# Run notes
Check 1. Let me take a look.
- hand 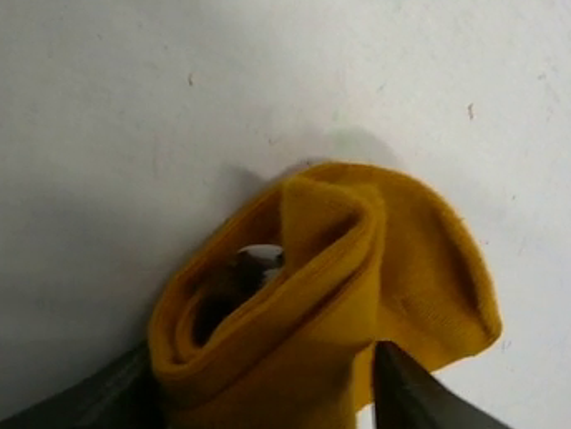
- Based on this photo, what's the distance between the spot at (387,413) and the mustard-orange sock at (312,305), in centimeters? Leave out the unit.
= 2.6
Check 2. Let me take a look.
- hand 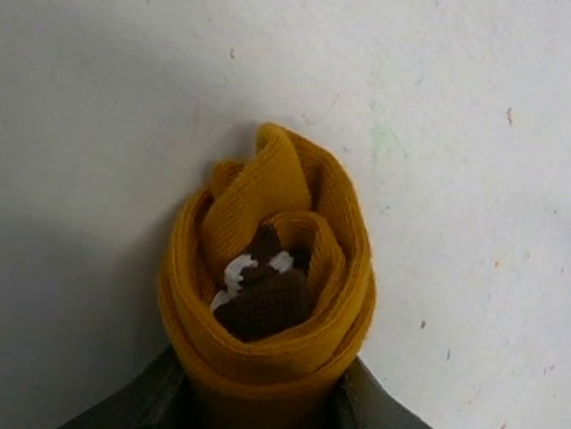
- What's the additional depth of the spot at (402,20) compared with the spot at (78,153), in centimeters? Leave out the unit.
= 4.8
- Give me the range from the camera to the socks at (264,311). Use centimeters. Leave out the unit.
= 13.5
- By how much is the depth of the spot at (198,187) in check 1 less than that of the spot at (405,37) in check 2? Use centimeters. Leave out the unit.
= 3.2
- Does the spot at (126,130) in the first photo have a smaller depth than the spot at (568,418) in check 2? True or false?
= True
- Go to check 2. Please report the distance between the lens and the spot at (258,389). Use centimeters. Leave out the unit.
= 11.8
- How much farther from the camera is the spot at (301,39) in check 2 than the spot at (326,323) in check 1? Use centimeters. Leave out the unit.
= 2.6
